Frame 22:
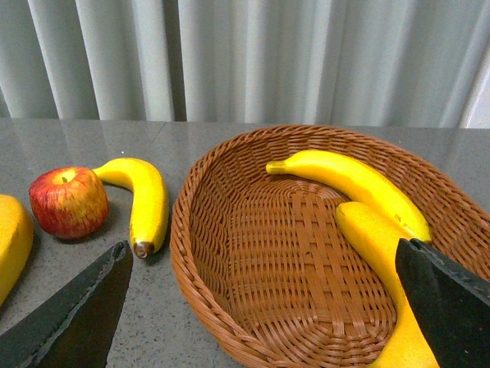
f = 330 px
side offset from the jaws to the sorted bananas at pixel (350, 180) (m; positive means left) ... -0.127
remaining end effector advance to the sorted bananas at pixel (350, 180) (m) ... 0.236
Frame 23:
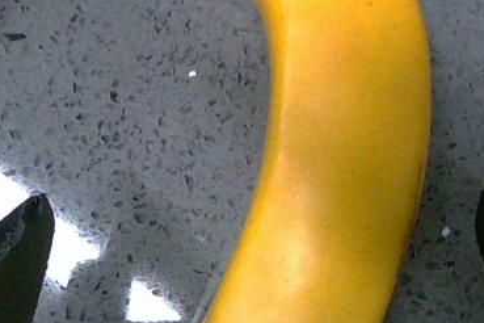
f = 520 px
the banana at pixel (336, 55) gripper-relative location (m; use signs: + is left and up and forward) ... (-0.020, +0.020, +0.025)
